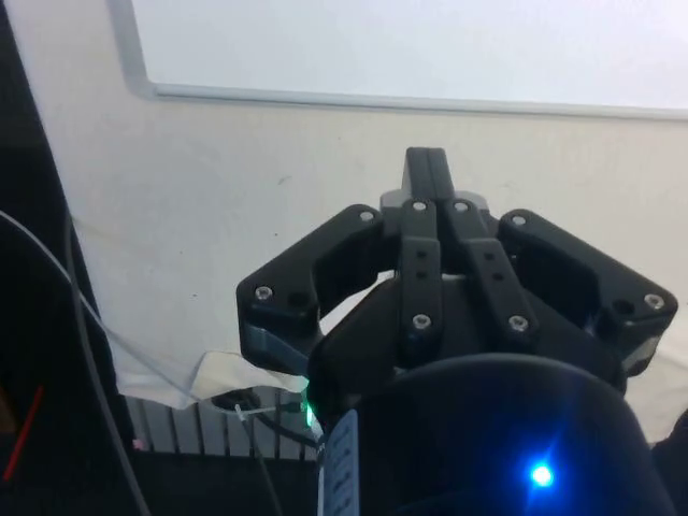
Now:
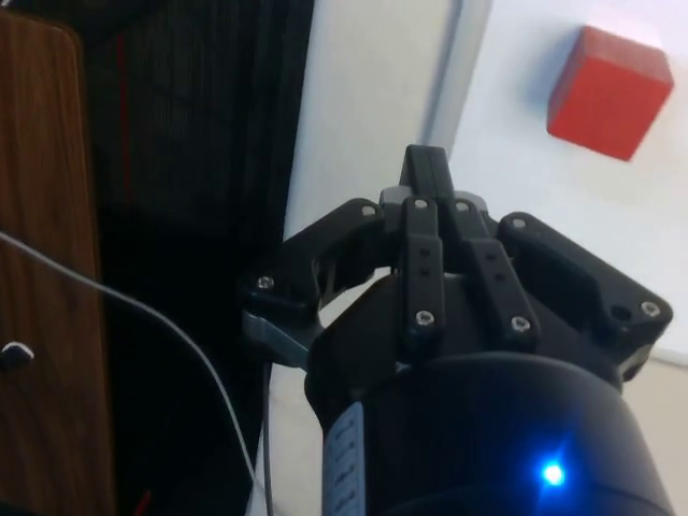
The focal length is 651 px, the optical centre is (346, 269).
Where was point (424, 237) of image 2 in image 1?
moved
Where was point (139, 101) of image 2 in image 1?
out of view
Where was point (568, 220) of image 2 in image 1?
[247, 18]
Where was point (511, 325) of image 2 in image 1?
moved
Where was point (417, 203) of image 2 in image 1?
moved
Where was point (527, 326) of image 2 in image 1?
moved
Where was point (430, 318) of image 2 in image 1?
moved
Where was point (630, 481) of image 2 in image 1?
on the gripper
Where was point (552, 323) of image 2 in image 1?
on the gripper
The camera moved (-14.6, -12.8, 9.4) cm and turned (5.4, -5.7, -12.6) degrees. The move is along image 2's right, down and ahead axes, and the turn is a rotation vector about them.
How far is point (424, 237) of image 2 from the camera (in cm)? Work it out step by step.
In image 1: it moved, so can't triangulate
Estimated depth ~ 16.4 cm
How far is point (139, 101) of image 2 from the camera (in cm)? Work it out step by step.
In image 1: out of view, so can't triangulate
Estimated depth ~ 143.3 cm
